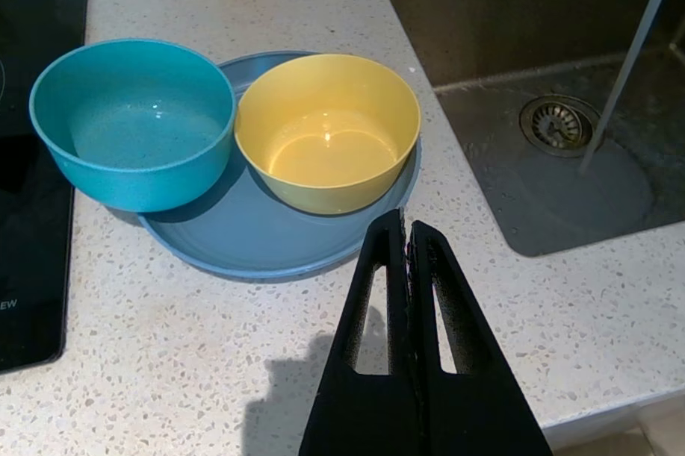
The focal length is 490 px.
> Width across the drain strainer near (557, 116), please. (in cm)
9.7cm
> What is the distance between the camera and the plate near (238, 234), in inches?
12.7in
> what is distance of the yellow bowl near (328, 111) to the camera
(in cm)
36.3cm
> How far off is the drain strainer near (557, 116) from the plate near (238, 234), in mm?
520mm
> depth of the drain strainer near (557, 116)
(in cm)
66.3cm
